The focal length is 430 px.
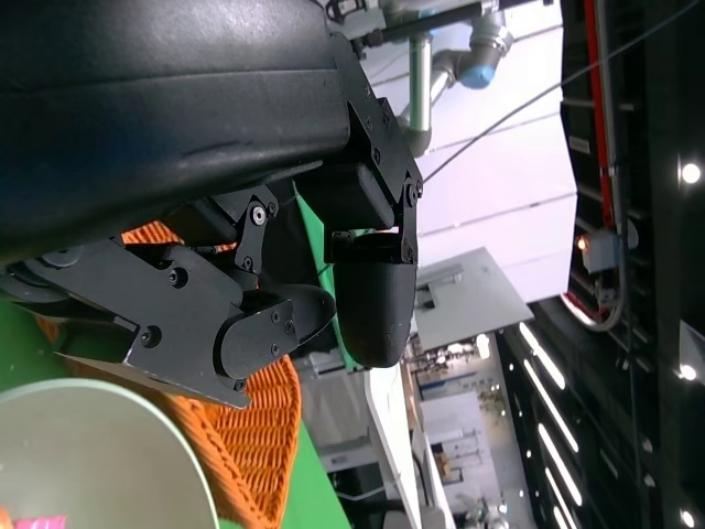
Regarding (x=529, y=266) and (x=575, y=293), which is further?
(x=575, y=293)

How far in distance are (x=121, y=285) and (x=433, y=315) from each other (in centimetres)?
138.9

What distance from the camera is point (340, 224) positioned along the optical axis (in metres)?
0.126

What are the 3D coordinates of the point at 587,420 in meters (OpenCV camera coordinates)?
(2.509, 1.704, 4.704)

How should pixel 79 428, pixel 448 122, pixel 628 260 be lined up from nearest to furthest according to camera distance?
pixel 79 428, pixel 448 122, pixel 628 260

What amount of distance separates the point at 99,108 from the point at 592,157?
4.770m

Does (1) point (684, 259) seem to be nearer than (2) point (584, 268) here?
Yes

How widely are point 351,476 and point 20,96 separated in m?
1.798

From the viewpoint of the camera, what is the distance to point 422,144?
1.433 m

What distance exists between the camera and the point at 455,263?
160.2 cm

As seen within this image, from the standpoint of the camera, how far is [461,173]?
1.993m

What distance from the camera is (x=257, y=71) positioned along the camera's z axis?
6.8cm

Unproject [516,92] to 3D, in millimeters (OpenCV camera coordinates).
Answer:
(672, -746, 1843)

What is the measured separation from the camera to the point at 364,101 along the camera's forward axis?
4.13 inches

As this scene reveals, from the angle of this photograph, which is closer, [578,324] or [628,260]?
[628,260]

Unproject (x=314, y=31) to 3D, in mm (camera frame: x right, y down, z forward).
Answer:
(-8, -44, 80)

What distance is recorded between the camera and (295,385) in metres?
0.458

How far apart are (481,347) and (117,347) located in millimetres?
4559

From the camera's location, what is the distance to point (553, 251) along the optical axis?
222.6cm

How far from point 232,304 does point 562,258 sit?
2414 millimetres

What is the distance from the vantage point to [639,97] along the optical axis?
3248 millimetres

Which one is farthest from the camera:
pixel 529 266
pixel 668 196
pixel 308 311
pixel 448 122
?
pixel 668 196

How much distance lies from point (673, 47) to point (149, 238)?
3.314m
